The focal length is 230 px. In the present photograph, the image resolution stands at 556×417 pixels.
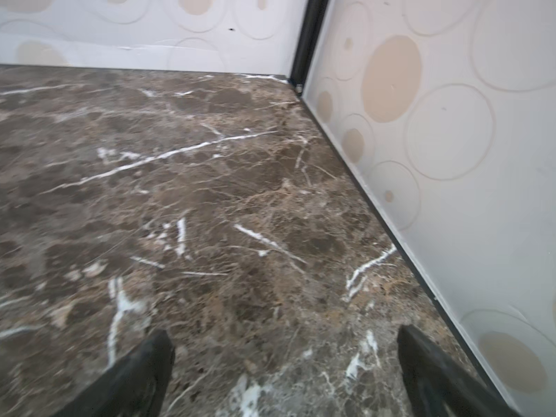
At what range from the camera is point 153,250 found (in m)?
0.22

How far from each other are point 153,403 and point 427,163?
336 mm

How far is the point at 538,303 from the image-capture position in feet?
0.70

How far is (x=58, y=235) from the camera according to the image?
0.699 feet

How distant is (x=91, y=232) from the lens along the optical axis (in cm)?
22.0

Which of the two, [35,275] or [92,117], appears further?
[92,117]

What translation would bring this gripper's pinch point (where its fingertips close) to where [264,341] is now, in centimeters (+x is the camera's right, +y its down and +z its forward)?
(-1.4, 5.4, 10.3)

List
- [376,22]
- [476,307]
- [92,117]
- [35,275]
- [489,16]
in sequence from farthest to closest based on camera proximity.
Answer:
[376,22], [92,117], [476,307], [489,16], [35,275]

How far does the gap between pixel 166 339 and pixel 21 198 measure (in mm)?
238

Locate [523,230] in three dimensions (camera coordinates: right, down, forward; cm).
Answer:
(23.7, 2.0, 21.8)

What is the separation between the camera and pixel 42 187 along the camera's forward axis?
0.772 ft

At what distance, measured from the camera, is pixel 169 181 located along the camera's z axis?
270 millimetres

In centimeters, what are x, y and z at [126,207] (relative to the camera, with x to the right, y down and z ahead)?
(-15.3, -0.1, 24.1)

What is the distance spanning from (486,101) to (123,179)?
39.1 centimetres

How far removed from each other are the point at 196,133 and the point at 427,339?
0.32 meters

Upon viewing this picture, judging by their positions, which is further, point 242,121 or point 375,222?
point 242,121

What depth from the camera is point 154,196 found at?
25.5 cm

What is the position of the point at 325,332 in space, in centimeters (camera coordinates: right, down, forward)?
(4.4, 10.6, 21.2)

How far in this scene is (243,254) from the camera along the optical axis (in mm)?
238

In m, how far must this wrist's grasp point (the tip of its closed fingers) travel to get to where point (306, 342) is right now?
0.13

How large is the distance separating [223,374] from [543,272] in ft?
0.97

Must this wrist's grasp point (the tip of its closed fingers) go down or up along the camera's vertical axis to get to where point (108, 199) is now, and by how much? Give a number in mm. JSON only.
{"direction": "up", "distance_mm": 58}

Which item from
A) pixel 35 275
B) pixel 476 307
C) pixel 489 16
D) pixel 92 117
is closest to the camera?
pixel 35 275

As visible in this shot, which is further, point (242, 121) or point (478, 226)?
point (242, 121)

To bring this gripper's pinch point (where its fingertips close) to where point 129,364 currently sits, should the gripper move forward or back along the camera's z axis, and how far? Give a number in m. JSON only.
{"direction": "back", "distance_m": 0.020}

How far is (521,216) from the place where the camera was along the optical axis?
218mm

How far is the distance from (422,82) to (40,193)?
0.44 meters
